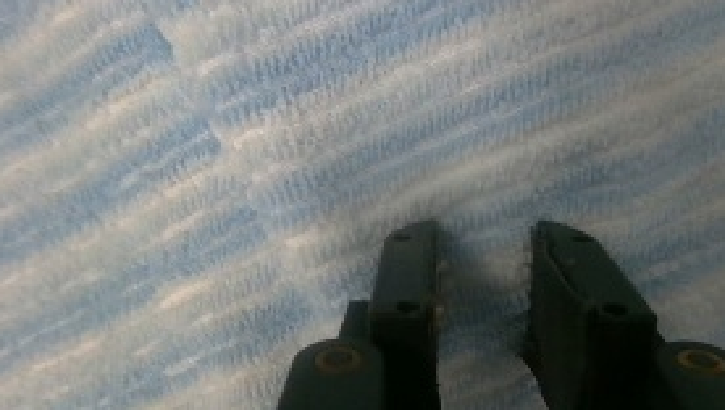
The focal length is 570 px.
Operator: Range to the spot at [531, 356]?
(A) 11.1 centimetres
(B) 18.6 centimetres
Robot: (A) 11.1 centimetres
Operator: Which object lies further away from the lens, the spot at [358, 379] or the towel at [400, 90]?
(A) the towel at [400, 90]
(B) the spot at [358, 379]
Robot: (A) the towel at [400, 90]
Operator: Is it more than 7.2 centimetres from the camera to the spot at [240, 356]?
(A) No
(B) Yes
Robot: (B) Yes
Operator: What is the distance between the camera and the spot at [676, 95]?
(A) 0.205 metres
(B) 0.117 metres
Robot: (B) 0.117 metres
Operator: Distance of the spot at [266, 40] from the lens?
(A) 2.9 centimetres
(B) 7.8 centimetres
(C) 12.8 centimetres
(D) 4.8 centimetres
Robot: (C) 12.8 centimetres
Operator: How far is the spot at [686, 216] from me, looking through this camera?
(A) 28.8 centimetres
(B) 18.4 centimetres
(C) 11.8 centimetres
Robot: (C) 11.8 centimetres
